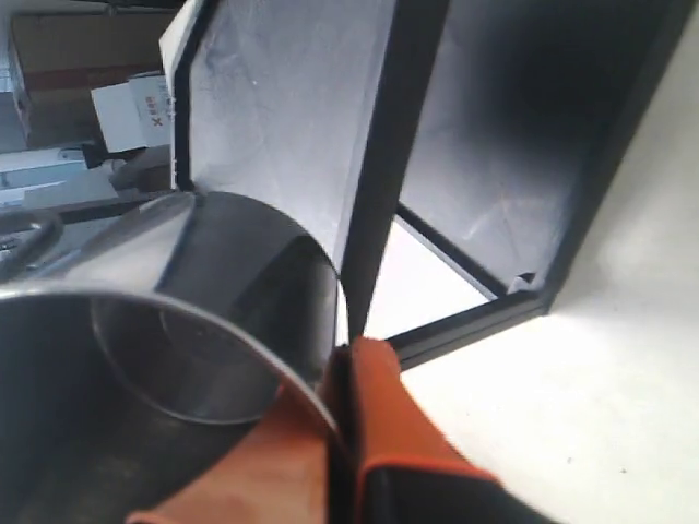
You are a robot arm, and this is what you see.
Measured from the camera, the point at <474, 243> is 39 centimeters away.
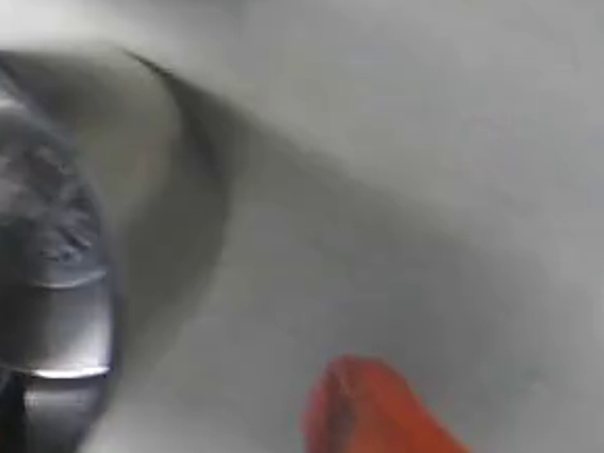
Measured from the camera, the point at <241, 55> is 20 centimeters away.
